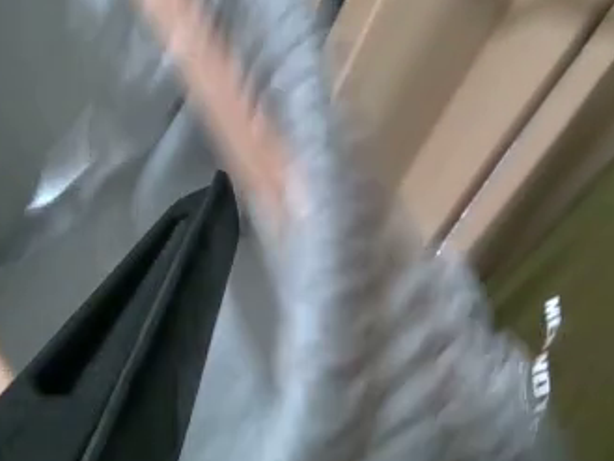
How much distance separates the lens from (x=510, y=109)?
0.596 metres

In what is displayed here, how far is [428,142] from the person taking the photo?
2.285 feet

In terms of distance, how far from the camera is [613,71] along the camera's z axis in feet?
1.700

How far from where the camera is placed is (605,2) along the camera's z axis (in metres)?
0.486

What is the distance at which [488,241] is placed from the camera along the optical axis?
0.675m

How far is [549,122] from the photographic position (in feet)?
1.886
